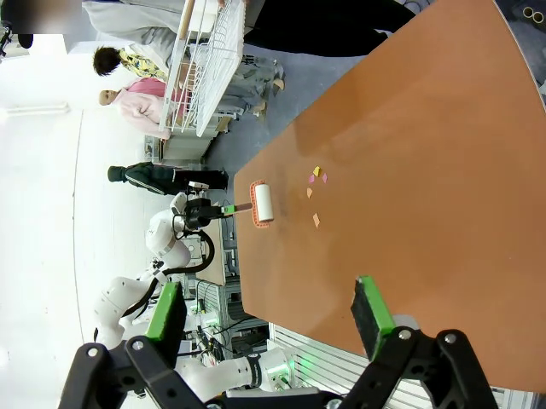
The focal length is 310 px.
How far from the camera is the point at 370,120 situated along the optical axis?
0.601 metres

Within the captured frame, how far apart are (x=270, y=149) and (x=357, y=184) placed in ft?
1.702

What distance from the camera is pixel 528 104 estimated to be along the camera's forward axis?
0.279 metres

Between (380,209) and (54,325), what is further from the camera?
(54,325)

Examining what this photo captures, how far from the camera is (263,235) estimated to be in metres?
1.091

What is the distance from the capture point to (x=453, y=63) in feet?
1.273

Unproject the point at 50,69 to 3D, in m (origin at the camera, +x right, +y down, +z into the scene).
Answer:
(-2.518, -1.596, 2.572)

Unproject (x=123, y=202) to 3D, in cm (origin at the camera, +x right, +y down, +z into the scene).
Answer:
(-179.2, -9.8, 338.8)

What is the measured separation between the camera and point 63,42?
2292 mm

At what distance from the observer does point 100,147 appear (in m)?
3.376

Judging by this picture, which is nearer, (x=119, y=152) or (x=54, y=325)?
(x=54, y=325)

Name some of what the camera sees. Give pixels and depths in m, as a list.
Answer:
- table (410, 195): 0.503 m

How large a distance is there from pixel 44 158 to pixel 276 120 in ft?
9.489

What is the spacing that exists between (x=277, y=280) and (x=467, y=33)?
931 mm

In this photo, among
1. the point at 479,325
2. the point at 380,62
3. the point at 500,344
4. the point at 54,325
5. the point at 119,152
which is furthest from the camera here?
the point at 119,152

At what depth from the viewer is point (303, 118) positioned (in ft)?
2.872

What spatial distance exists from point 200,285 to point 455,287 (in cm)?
221.3

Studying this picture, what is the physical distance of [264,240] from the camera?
109.2cm
